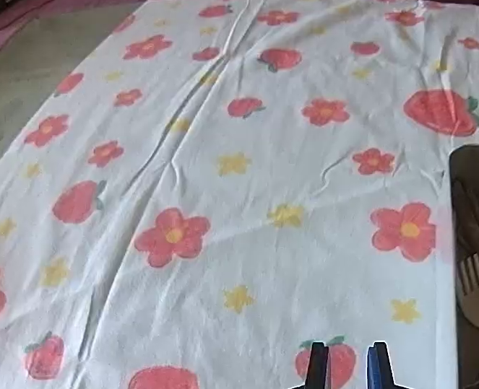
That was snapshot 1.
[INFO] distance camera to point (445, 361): 19.8 cm.
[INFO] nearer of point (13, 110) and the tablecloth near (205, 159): The tablecloth near (205, 159).
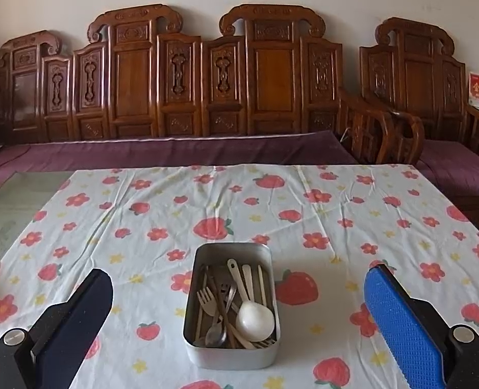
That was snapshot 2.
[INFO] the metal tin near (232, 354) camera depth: 34.4 cm.
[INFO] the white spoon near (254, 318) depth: 40.3 cm.
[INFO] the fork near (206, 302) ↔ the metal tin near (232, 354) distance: 12.6 cm.
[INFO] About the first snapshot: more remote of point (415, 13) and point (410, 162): Point (415, 13).
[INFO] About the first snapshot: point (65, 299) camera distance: 30.5 cm.
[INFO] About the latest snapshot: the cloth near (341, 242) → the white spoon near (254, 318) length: 27.8 cm.
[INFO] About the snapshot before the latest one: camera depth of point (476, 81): 42.6 cm.
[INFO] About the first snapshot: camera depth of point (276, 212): 32.9 cm.
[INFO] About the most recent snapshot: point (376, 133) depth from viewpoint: 108.7 cm.
